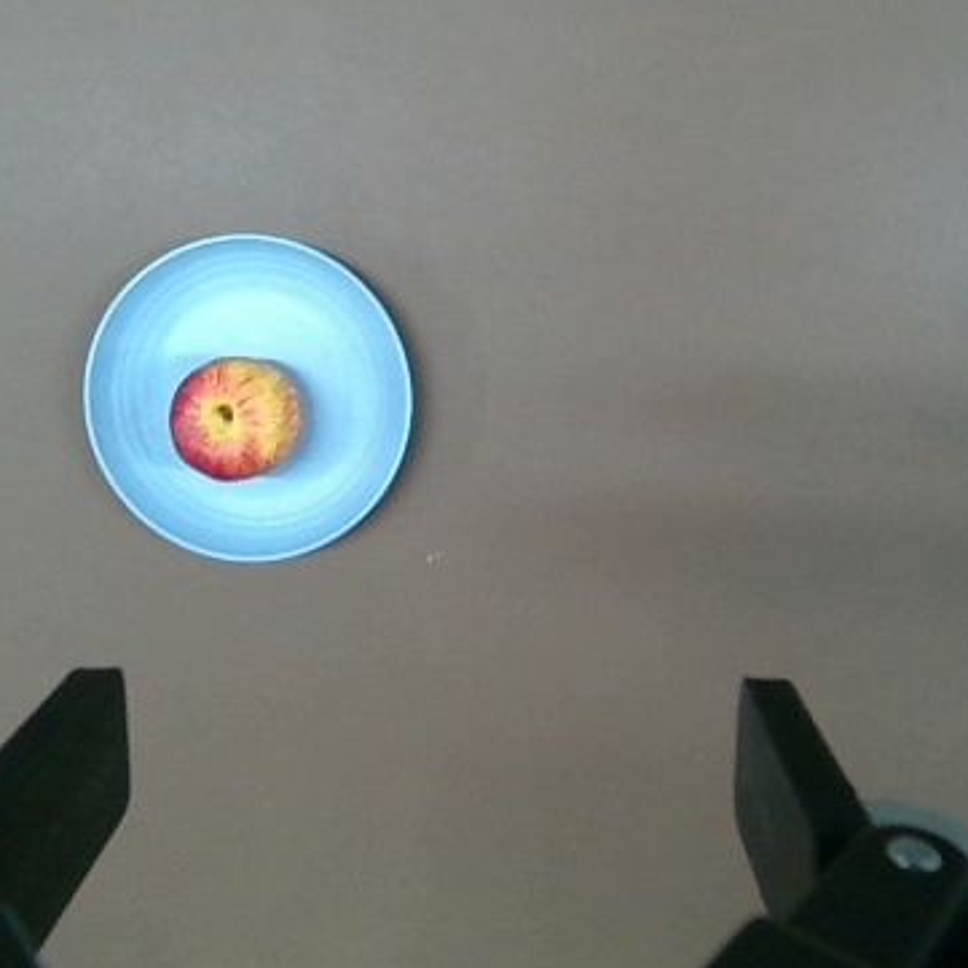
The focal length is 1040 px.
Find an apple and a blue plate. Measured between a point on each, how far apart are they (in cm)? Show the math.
Apple: at (239, 419), depth ≈ 59.2 cm
Blue plate: at (352, 349), depth ≈ 64.3 cm
Difference across the image ≈ 6.9 cm
Depth difference = 64.3 − 59.2 = 5.1 cm
Distance = √(difference across the image² + depth difference²) = √(6.9² + 5.1²) = 8.6 cm
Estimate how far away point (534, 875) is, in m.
0.676
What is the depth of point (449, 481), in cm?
65.7
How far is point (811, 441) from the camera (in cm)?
65.1
